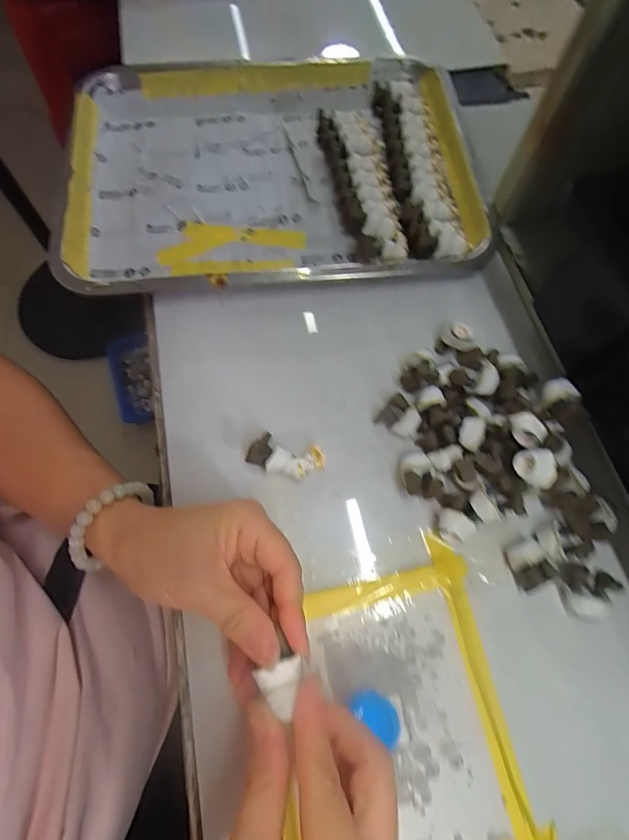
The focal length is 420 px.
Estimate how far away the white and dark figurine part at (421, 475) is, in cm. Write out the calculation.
Opposite edges: (398, 477), (442, 477)
Real span: about 2.9 cm
Span in pixels = 442 - 398 = 44 px
Distance from the camera = focal length * real span / span in pixels = 420 * 2.9 / 44 = 27.7 cm
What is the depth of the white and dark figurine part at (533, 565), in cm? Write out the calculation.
Opposite edges: (518, 540), (541, 587)
Real span: about 3.2 cm
Span in pixels = sqrt((541 - 518)^2 + (587 - 540)^2) = 52 px
Distance from the camera = focal length * real span / span in pixels = 420 * 3.2 / 52 = 25.8 cm
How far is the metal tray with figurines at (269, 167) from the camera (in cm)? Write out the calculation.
Opposite edges: (61, 221), (482, 195)
Real span: about 36.3 cm
Span in pixels = sqrt((482 - 61)^2 + (221 - 195)^2) = 422 px
Distance from the camera = focal length * real span / span in pixels = 420 * 36.3 / 422 = 36.1 cm
